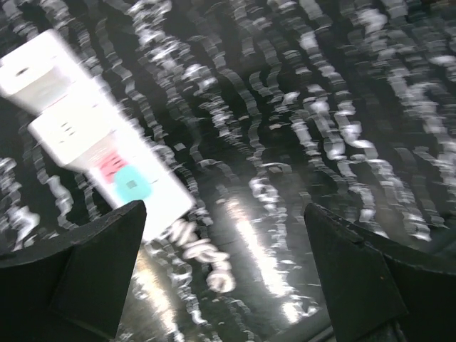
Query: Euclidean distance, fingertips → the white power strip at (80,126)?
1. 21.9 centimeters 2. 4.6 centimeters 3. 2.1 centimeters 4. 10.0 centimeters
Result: 1
